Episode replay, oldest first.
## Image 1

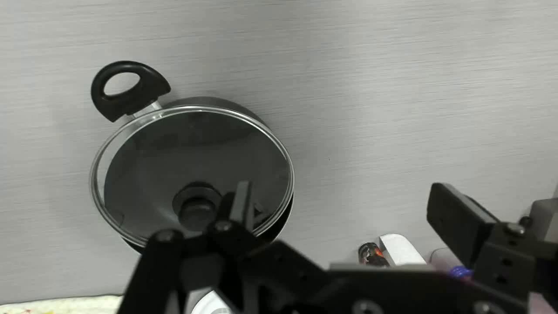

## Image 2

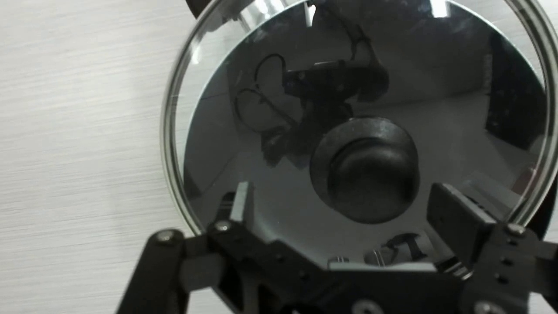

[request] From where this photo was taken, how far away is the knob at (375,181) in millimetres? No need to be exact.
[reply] 160 mm
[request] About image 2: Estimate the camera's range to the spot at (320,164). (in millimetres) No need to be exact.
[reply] 175 mm
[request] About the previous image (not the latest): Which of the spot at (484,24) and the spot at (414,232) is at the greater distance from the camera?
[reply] The spot at (414,232)
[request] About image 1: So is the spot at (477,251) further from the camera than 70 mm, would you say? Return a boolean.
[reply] True
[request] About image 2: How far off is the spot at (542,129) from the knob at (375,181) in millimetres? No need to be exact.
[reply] 117 mm
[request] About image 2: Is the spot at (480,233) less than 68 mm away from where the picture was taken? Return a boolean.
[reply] False
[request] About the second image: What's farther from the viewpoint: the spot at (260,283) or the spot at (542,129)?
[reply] The spot at (542,129)
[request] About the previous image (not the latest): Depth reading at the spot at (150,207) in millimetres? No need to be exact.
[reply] 504 mm
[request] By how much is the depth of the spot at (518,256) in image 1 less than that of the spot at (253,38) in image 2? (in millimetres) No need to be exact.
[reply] 111 mm
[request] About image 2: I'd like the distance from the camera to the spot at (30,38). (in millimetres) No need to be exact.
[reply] 334 mm
